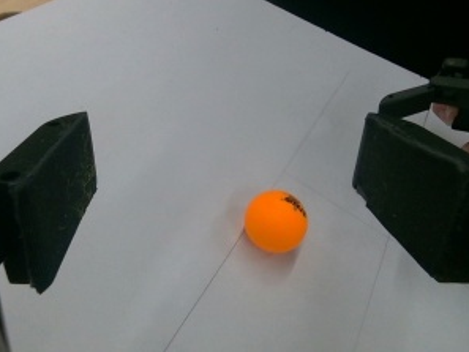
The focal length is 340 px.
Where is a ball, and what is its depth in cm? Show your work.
Location: (275, 220)
Edge pixels: (243, 221), (307, 221)
Span in pixels = 307 − 243 = 64 px
Physical span ≈ 3.9 cm
Depth = focal length × physical span ÷ span in pixels = 340 × 3.9 ÷ 64 = 20.7 cm
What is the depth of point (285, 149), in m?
0.30
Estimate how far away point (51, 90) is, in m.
0.28
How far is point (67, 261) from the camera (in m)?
0.20
